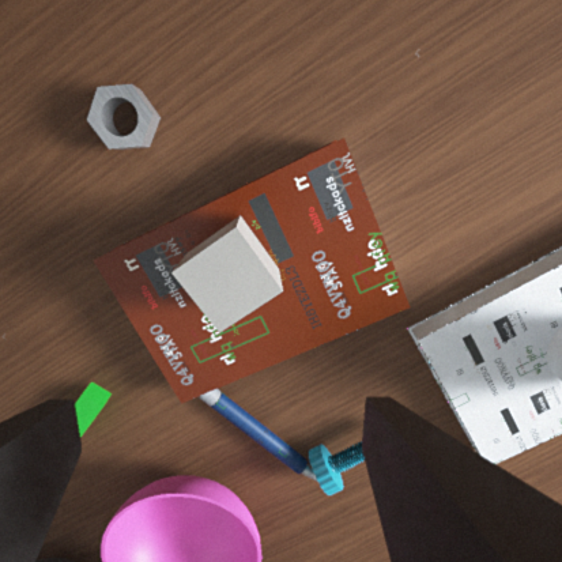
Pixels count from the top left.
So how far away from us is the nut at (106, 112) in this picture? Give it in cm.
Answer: 24.2 cm.
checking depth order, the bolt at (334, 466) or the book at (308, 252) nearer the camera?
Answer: The book.
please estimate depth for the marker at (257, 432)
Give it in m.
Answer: 0.328 m.
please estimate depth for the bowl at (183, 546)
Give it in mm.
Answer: 371 mm.
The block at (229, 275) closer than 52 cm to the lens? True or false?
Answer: True.
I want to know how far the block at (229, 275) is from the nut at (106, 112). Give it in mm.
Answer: 144 mm.
